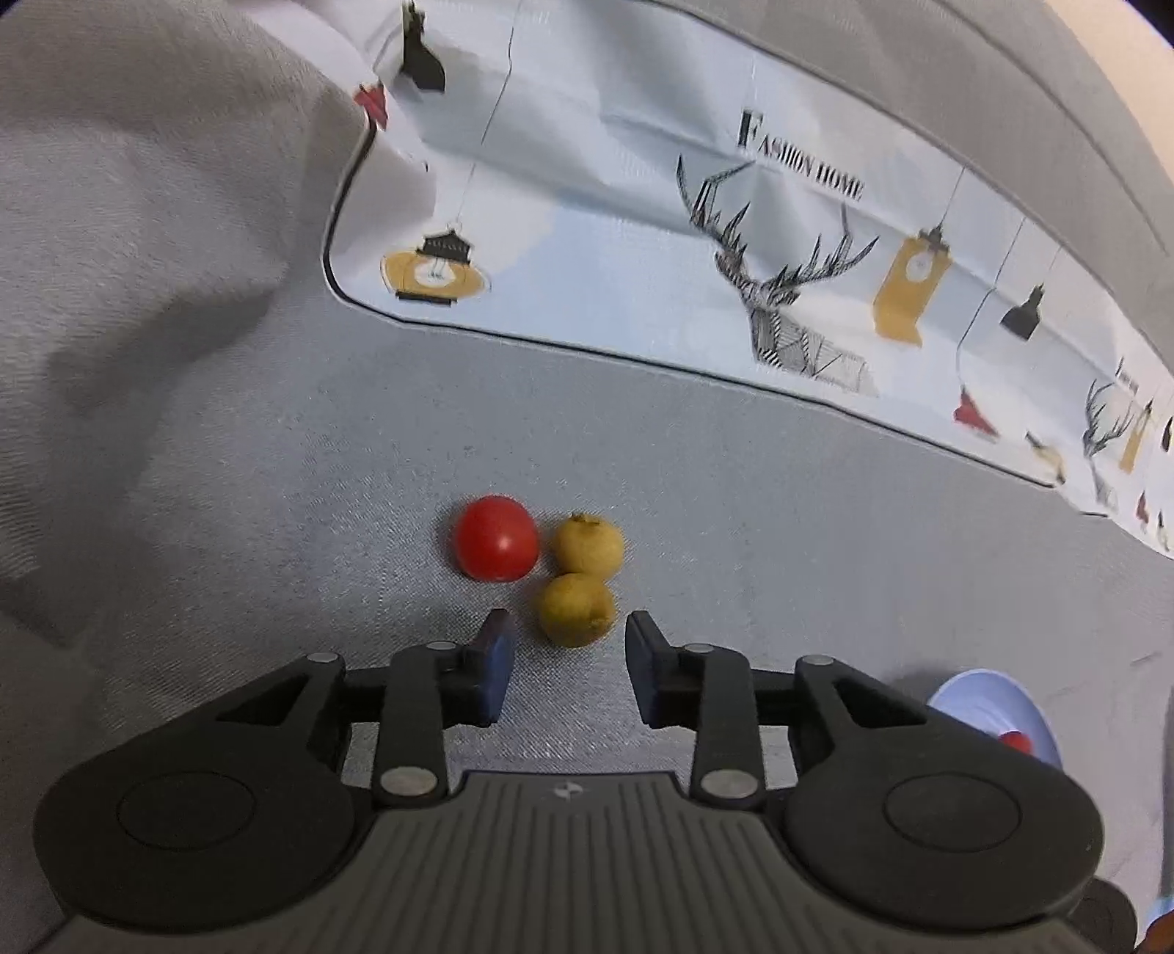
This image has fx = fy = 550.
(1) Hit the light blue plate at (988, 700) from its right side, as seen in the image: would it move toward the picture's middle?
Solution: yes
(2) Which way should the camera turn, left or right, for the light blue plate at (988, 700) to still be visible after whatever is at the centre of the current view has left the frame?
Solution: right
